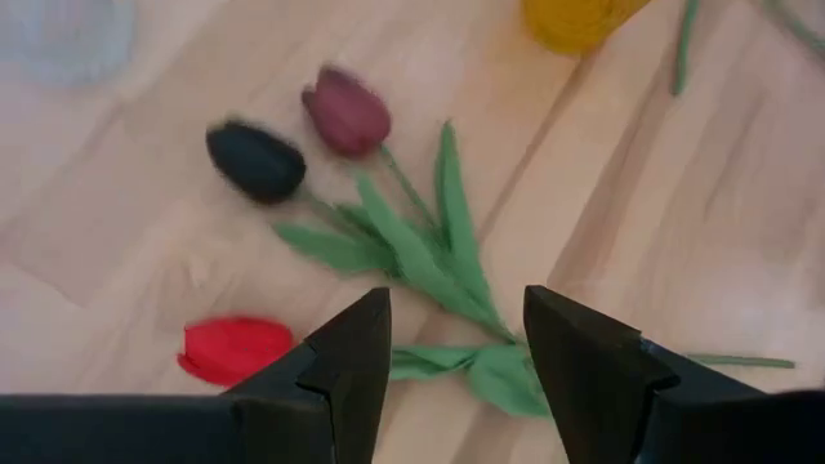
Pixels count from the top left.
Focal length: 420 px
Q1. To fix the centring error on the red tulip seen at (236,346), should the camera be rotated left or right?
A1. left

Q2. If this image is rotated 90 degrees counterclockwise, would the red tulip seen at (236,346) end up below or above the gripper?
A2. below

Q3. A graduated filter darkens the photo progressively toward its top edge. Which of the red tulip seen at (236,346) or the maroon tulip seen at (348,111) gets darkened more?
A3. the maroon tulip

